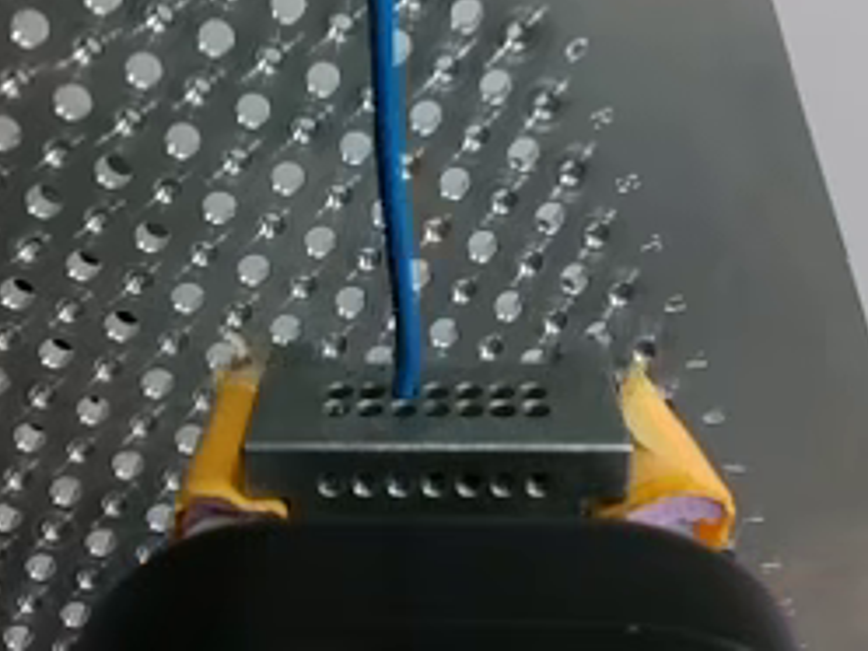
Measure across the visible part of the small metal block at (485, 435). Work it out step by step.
Actual span ~ 3.9 cm
Edges: (250, 435), (628, 435)
Span in the image = 628 - 250 = 378 px
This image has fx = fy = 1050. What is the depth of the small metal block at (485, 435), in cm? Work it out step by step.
Distance from the camera = focal length * actual span / span in the image = 1050 * 3.9 / 378 = 10.8 cm
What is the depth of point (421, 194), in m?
0.282
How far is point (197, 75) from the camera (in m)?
0.267
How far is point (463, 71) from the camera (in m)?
0.270
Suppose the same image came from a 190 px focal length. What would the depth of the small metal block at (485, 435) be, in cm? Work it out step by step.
Distance from the camera = focal length * actual span / span in the image = 190 * 3.9 / 378 = 2.0 cm
